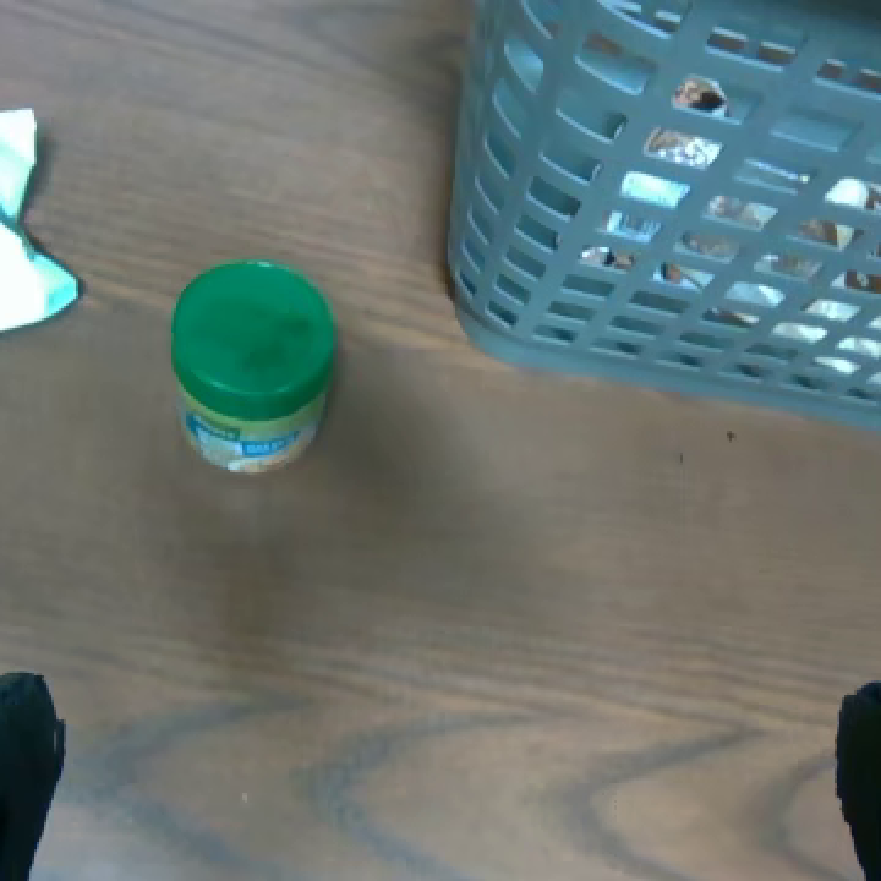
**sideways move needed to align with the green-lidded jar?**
8.1 cm to the left.

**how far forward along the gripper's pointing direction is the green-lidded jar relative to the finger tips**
24.6 cm.

